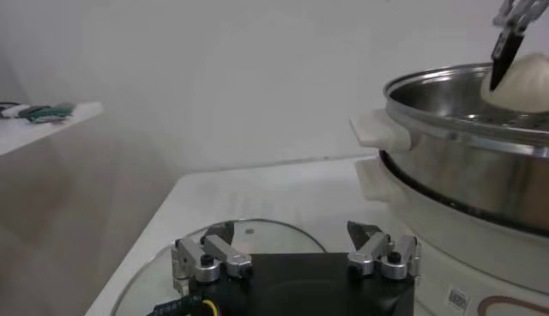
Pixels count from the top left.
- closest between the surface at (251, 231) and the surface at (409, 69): surface at (251, 231)
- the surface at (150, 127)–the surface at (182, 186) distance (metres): 0.159
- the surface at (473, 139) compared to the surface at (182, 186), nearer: surface at (473, 139)
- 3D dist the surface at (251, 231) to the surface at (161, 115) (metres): 0.364
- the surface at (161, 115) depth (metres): 0.643
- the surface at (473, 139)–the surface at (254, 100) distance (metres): 0.483
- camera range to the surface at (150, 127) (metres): 0.655
